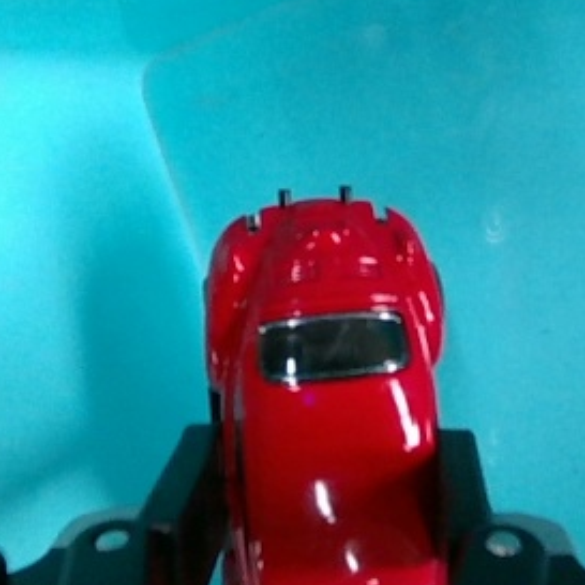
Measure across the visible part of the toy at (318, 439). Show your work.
Real size ≈ 3.9 cm
Opposite edges: (220, 441), (437, 437)
Size in the image = sqrt((437 - 220)^2 + (441 - 437)^2) = 217 px
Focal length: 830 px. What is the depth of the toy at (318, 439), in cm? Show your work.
Distance from the camera = focal length * real size / size in the image = 830 * 3.9 / 217 = 14.9 cm
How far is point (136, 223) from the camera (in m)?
0.214
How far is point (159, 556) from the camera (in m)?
0.120
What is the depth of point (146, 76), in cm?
22.9
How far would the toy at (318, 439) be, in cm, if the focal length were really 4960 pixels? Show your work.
Distance from the camera = focal length * real size / size in the image = 4960 * 3.9 / 217 = 89.1 cm
